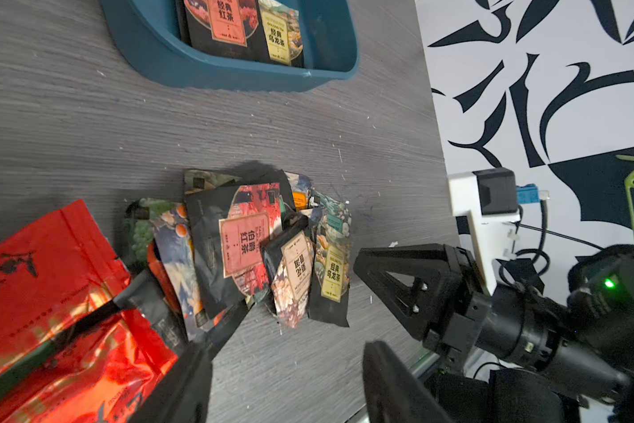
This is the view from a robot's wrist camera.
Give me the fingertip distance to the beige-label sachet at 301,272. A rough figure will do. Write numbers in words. seven inches
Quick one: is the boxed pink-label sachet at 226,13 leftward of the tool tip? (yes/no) yes
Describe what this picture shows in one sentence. A robot arm with a black gripper reaches toward a heap of small printed sachets on a grey wood-grain surface, with shiny red packets to the left and a blue container holding more sachets at the top.
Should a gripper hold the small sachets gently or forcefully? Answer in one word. Gently
